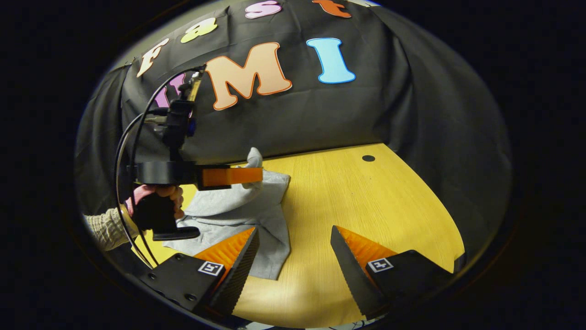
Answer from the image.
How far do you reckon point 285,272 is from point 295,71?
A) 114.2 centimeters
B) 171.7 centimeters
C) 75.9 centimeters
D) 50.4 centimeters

C) 75.9 centimeters

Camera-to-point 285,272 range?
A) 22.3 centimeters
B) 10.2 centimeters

A) 22.3 centimeters

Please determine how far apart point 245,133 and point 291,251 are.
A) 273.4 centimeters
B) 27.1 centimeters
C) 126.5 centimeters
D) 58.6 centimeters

D) 58.6 centimeters

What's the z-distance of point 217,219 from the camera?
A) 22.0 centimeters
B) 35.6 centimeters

B) 35.6 centimeters

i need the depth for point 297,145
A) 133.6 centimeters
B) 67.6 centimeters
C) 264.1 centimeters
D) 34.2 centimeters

B) 67.6 centimeters

